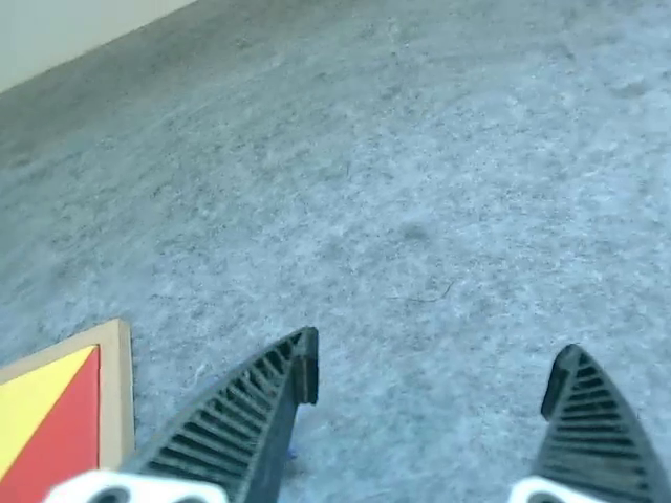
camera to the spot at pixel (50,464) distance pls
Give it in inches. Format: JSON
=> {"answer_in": 7.4}
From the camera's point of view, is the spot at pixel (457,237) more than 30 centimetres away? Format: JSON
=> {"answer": false}
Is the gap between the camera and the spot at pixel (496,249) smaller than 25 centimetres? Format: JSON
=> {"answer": true}
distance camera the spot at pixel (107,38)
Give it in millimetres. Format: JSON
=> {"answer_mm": 387}
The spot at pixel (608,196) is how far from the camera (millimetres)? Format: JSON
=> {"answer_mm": 194}
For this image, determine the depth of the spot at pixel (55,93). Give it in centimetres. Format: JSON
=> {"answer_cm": 36.8}
